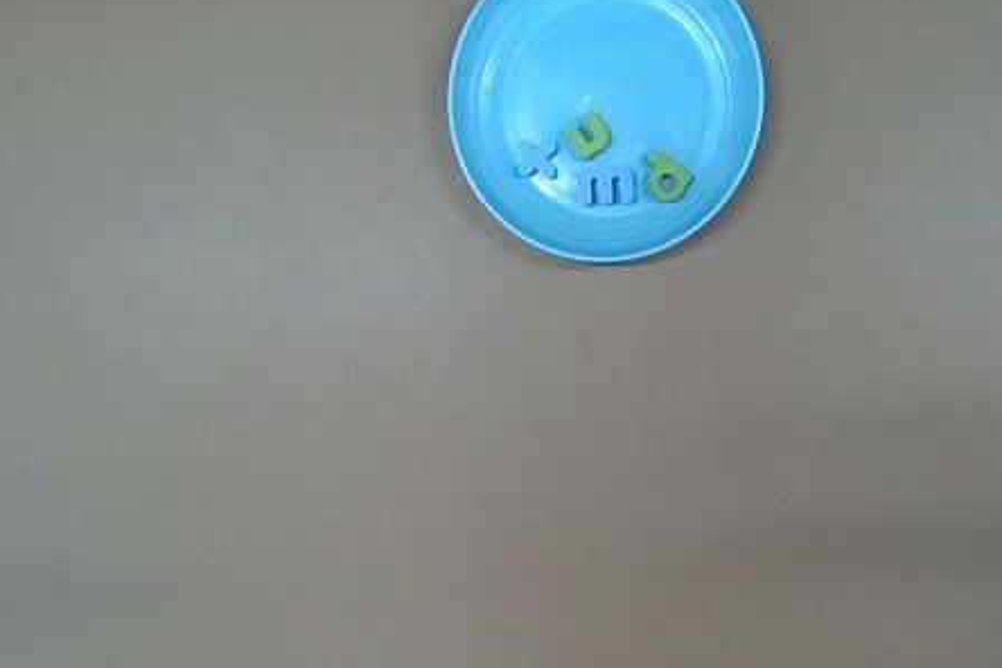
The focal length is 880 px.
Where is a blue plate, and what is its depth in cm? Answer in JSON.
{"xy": [608, 84], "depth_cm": 56.6}
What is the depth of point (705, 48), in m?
0.556
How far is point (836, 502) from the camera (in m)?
0.611
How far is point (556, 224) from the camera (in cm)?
57.5
